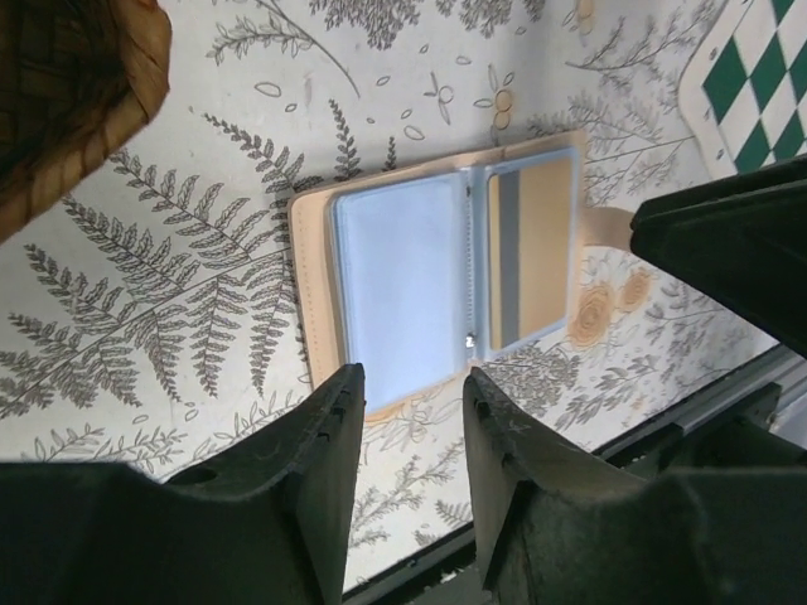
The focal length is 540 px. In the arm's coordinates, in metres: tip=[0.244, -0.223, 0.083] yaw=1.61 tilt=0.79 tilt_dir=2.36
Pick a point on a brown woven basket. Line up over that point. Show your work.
Brown woven basket: at (24, 81)
Spot straight below the gripper: (300, 303)
Gap right in the picture ≈ -0.070 m
Gap up in the picture ≈ 0.076 m
Picture right, in the arm's axes = (cos(yaw), sin(yaw)) = (cos(1.61), sin(1.61)) = (-0.039, 0.999)
Picture up, in the arm's axes = (-sin(yaw), cos(yaw)) = (-0.999, -0.039)
Move = gap right · picture right + gap up · picture up = -0.070 · (-0.039, 0.999) + 0.076 · (-0.999, -0.039) = (-0.073, -0.073) m
Goal = tip + move = (0.244, -0.223) + (-0.073, -0.073) = (0.171, -0.296) m
Length of the move = √((-0.073)² + (-0.073)²) = 0.103 m
Already lined up (within 0.02 m)? 0.103 ≥ 0.02, so no
